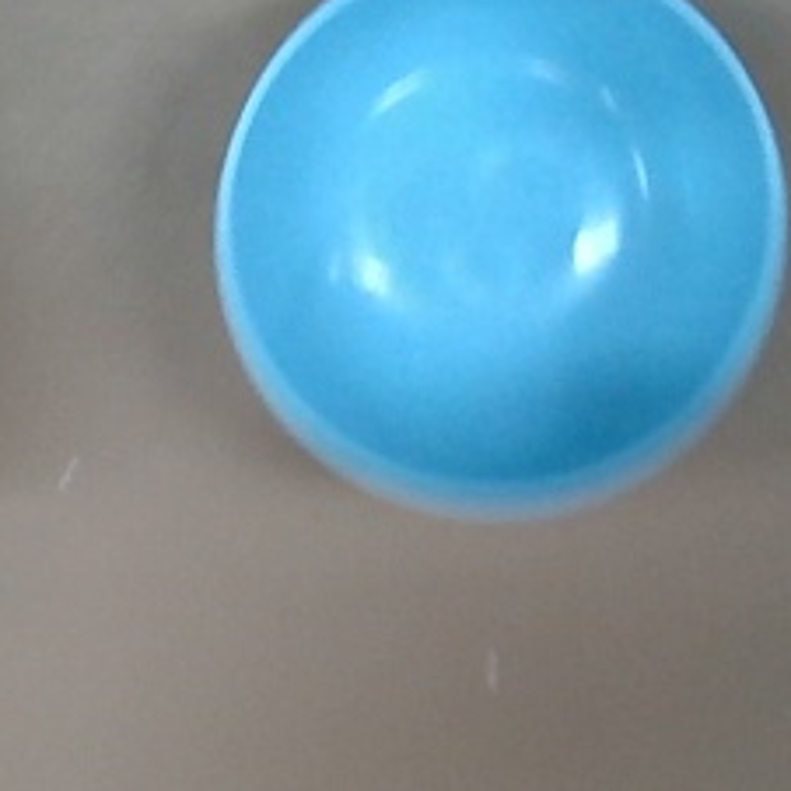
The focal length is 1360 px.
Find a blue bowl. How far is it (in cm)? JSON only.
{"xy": [505, 211], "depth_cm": 36.1}
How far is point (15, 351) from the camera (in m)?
0.395
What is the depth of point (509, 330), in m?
0.366
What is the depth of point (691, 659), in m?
0.421
